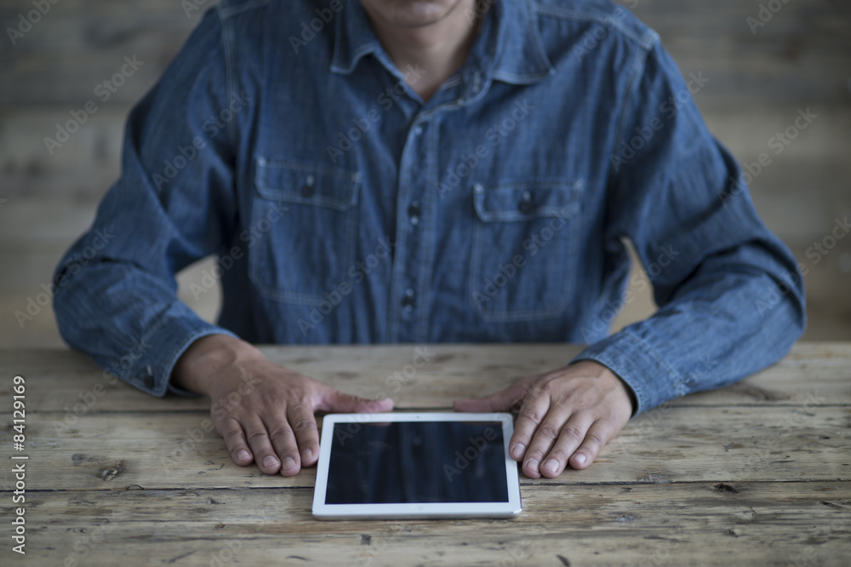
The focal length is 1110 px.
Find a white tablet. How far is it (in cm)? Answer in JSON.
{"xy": [415, 466], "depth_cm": 120.2}
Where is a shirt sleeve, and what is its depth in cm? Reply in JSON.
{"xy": [156, 222], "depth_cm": 152.5}
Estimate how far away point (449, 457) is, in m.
1.216
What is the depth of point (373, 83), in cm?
156.5
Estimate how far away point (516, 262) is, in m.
1.616
